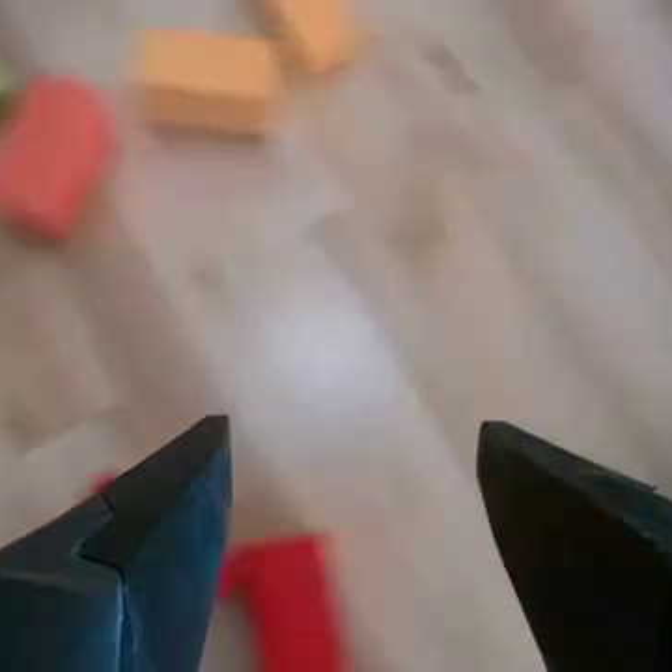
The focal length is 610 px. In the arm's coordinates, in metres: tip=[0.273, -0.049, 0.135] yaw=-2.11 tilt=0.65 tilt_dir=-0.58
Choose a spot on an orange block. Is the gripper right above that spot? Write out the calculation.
Orange block: pixel (206, 73)
Where the gripper would land: (319, 485)
Error right in the image ≈ -0.050 m
Error up in the image ≈ 0.166 m
Image right, in the arm's axes = (cos(yaw), sin(yaw)) = (cos(-2.11), sin(-2.11)) = (-0.513, -0.858)
Image up, in the arm's axes = (-sin(yaw), cos(yaw)) = (0.858, -0.513)
Move = error right · image right + error up · image up = -0.050 · (-0.513, -0.858) + 0.166 · (0.858, -0.513) = (0.168, -0.042) m
Goal = tip + move = (0.273, -0.049) + (0.168, -0.042) = (0.441, -0.091) m
Distance to move = √(0.168² + (-0.042)²) = 0.173 m
Lined up (within 0.02 m)? 0.173 ≥ 0.02, so no
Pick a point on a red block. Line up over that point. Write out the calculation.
Red block: pixel (43, 170)
Where the gripper would land: (319, 485)
Error right in the image ≈ -0.112 m
Error up in the image ≈ 0.118 m
Image right, in the arm's axes = (cos(yaw), sin(yaw)) = (cos(-2.11), sin(-2.11)) = (-0.513, -0.858)
Image up, in the arm's axes = (-sin(yaw), cos(yaw)) = (0.858, -0.513)
Move = error right · image right + error up · image up = -0.112 · (-0.513, -0.858) + 0.118 · (0.858, -0.513) = (0.159, 0.036) m
Goal = tip + move = (0.273, -0.049) + (0.159, 0.036) = (0.432, -0.013) m
Distance to move = √(0.159² + 0.036²) = 0.163 m
Already lined up (within 0.02 m)? 0.163 ≥ 0.02, so no
